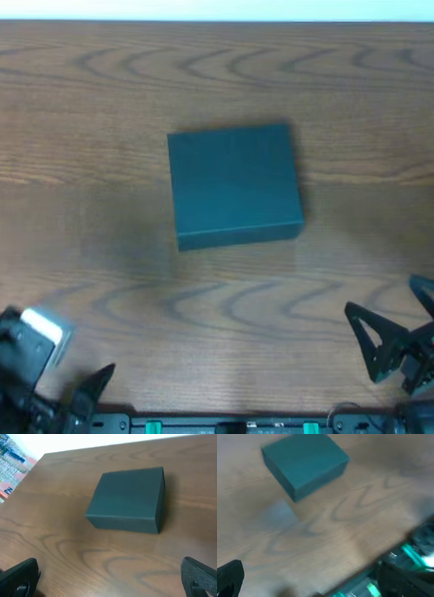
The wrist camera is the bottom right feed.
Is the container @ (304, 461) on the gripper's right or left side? Left
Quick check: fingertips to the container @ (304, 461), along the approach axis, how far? 0.373 m
